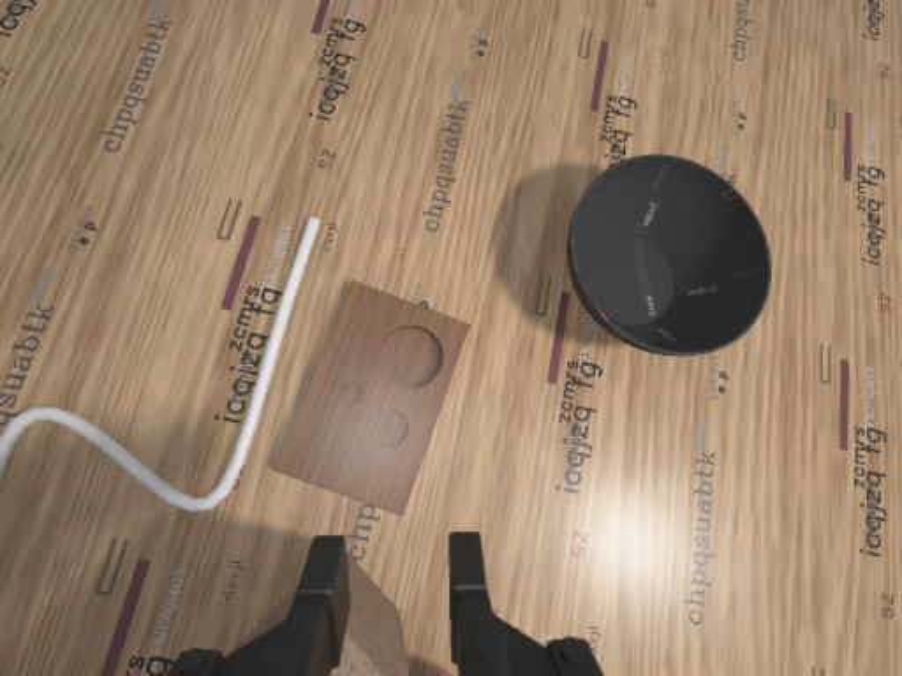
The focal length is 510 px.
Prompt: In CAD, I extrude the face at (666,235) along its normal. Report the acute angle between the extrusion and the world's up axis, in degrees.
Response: 50°.

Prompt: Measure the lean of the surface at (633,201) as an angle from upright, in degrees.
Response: 34°.

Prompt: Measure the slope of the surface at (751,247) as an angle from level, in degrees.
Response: 76°.

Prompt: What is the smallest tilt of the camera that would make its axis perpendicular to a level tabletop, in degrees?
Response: 15°.

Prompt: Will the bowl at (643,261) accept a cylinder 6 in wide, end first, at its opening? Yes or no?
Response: No.

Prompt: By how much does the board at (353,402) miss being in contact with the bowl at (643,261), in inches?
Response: 2 in.

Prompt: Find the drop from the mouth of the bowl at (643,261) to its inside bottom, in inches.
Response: 2 in.

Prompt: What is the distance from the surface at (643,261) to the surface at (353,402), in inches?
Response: 8 in.

